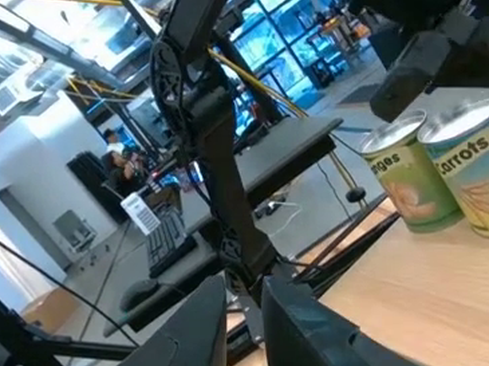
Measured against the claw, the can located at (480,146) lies right.
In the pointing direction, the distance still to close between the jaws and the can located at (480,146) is 0.23 m.
